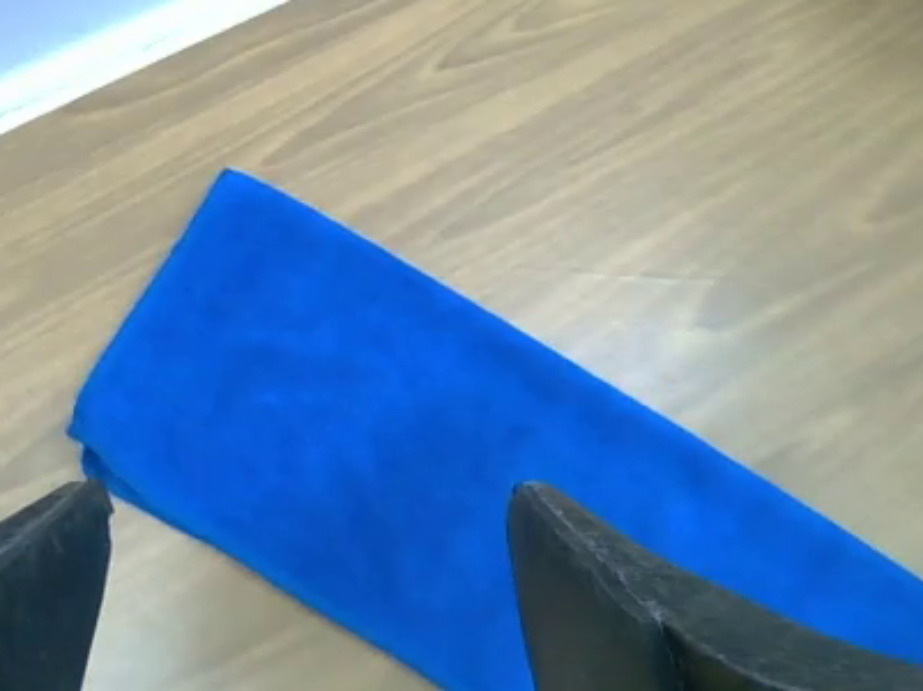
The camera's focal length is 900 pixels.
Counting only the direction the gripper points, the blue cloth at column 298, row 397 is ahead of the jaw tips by 0.17 meters.
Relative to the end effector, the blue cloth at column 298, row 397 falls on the left.
